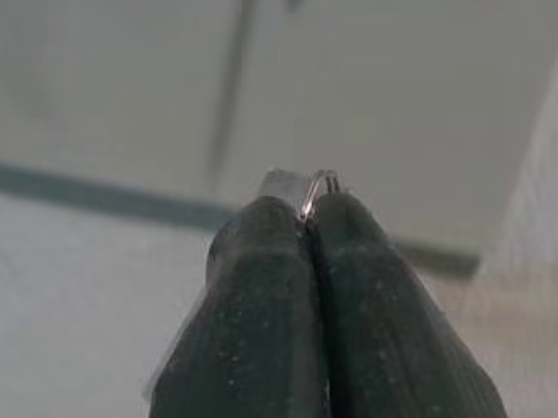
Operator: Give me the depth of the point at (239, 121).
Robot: about 17.6 cm
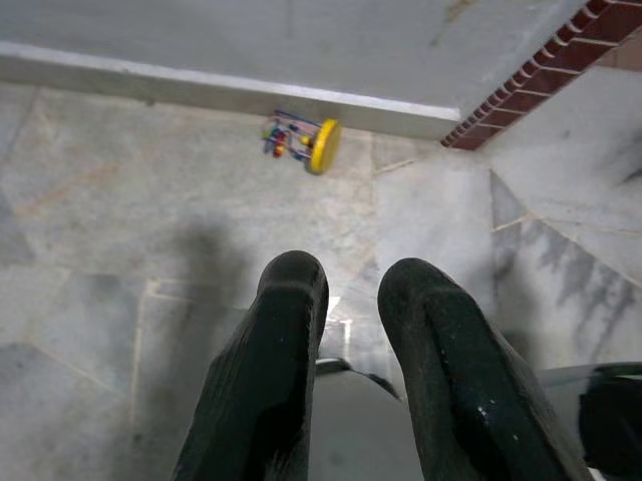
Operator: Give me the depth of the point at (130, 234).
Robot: about 65.0 cm
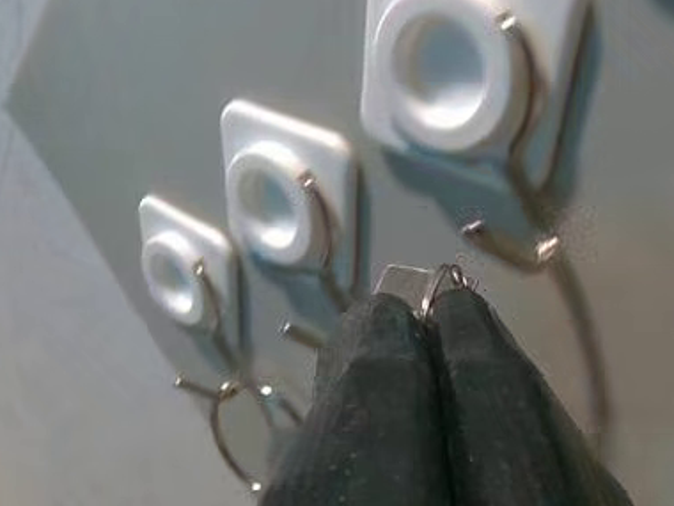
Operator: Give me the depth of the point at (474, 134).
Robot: about 12.2 cm
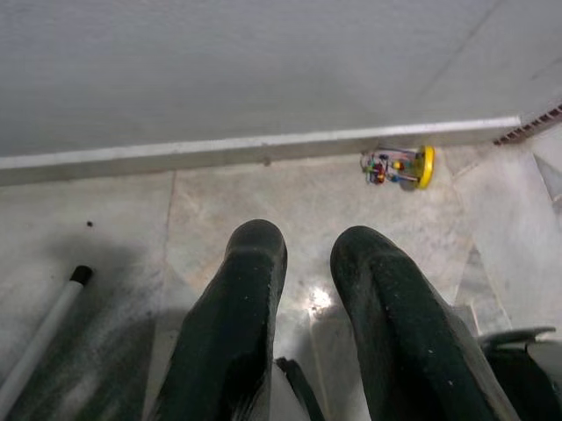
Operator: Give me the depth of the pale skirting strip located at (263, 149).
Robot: about 64.5 cm
